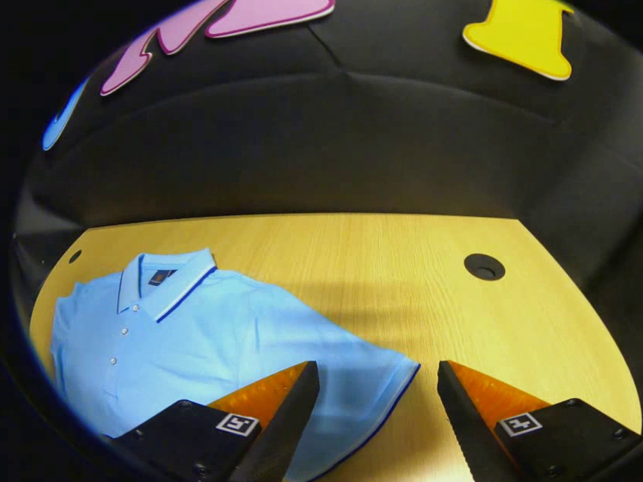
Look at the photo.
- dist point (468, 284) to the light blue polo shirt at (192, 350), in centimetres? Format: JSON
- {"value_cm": 30.5}
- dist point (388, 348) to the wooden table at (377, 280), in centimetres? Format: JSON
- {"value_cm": 9.3}
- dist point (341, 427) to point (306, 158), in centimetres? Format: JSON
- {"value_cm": 33.5}
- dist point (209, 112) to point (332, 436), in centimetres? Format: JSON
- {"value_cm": 40.7}
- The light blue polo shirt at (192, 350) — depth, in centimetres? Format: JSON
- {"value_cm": 19.3}
